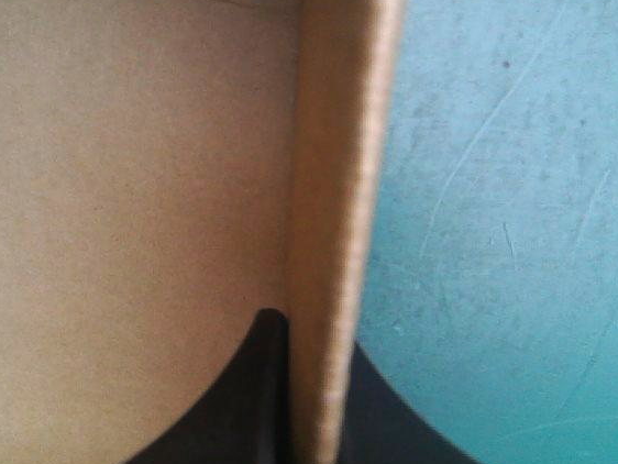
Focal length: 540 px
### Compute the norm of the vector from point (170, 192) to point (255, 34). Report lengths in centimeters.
~5.5 cm

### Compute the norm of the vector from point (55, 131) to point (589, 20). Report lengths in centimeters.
~16.5 cm

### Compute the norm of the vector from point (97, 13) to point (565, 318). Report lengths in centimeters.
~17.8 cm

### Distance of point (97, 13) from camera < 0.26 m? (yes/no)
Yes

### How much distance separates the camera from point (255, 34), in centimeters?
~15.9 cm

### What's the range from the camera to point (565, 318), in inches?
~7.4 in

